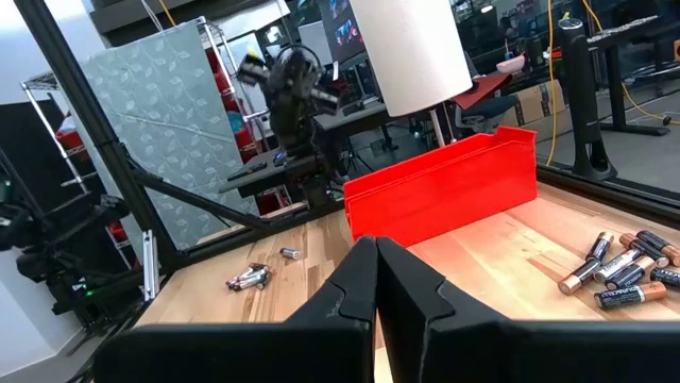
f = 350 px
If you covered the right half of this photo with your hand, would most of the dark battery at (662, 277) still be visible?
No.
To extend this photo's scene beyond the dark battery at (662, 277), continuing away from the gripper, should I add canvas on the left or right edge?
Right.
